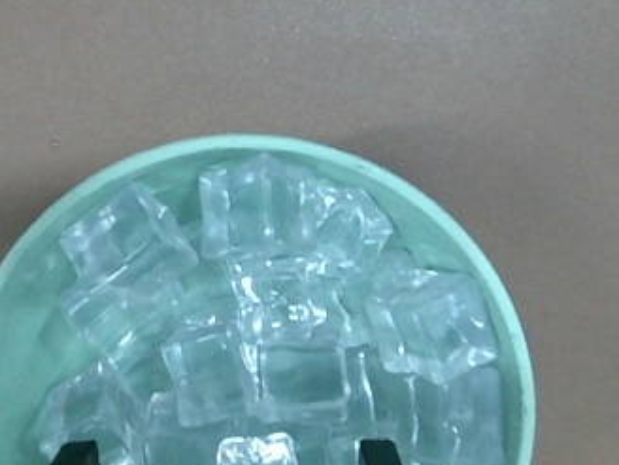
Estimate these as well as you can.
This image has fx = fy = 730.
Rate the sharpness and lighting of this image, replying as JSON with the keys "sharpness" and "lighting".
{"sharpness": "slightly soft", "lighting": "fairly even, with some bright reflections"}
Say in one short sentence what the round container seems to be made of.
It seems to be made of plastic.
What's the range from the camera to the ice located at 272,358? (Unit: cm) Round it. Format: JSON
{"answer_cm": 19}
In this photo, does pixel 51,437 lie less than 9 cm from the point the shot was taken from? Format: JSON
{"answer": false}
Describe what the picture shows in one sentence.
A round, pale green container holding a pile of clear, ice-like cubes sits on a plain brownish surface, with two dark gripper tips at the bottom edge.
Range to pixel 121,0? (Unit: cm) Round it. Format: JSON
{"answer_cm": 20}
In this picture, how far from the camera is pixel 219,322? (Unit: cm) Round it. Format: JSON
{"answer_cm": 19}
